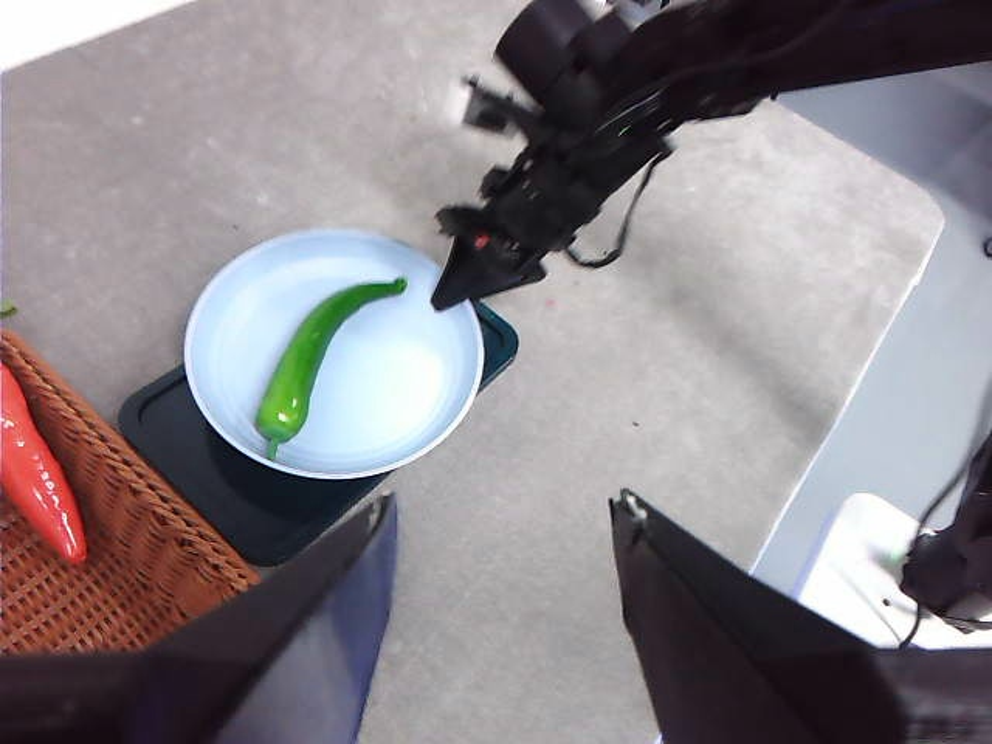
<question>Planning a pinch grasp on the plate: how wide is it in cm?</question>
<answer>20.6</answer>
